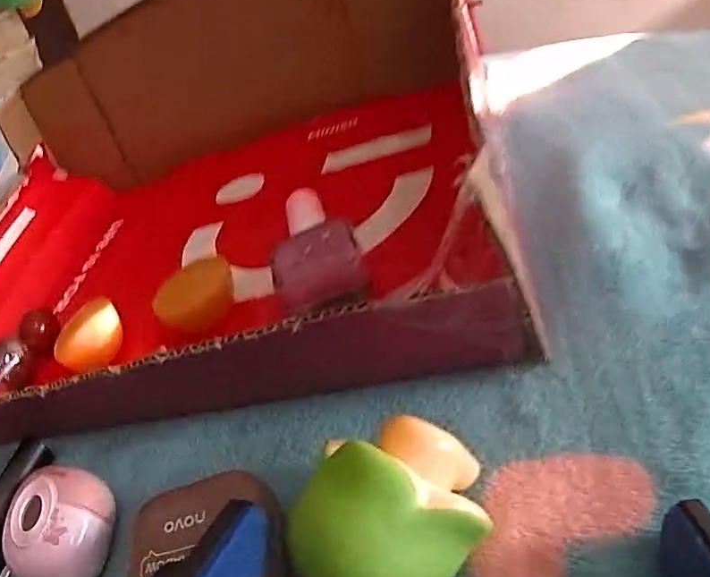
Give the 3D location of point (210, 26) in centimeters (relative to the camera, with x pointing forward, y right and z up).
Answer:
(34.2, -10.6, 18.2)

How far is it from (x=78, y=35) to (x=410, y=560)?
1.577 m

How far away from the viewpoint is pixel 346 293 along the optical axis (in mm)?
197

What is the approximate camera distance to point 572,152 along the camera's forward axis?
241mm

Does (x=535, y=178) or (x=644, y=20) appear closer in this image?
(x=535, y=178)

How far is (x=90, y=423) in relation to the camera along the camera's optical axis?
0.201 metres

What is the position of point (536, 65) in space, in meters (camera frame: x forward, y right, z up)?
(0.356, 0.122, 0.163)

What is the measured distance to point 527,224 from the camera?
20.7cm

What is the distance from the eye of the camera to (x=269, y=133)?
0.392m

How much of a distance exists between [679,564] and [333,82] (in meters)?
0.349

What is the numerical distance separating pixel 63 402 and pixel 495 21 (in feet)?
4.069

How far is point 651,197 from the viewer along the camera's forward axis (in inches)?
7.67

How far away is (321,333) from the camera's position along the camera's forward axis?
0.462 ft

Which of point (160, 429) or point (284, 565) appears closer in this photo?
point (284, 565)

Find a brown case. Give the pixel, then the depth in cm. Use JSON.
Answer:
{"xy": [181, 531], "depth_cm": 13.2}

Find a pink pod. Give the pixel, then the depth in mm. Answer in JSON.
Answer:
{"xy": [56, 528], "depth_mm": 146}

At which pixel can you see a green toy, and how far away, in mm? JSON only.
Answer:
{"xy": [375, 531], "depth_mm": 102}

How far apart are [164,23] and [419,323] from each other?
326 millimetres

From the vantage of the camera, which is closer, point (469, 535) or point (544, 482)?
point (469, 535)

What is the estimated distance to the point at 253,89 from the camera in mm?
372
